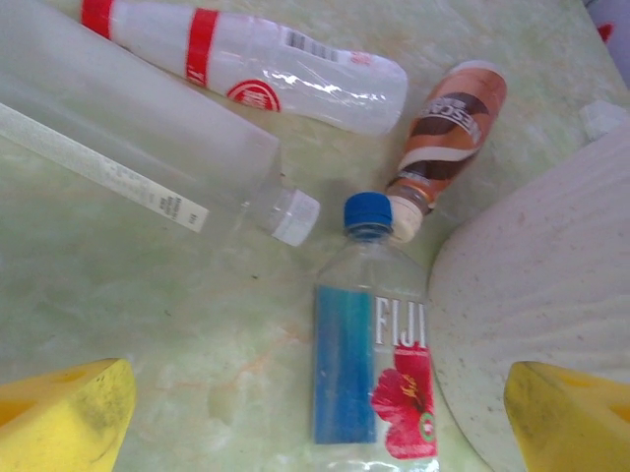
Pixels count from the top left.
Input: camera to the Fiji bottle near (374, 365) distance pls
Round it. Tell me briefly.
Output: Depth: 7 inches.
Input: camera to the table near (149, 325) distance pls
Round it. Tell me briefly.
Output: Depth: 8 inches.
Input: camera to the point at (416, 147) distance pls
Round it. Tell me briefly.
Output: Depth: 11 inches.
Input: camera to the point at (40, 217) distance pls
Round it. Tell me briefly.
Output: Depth: 8 inches.
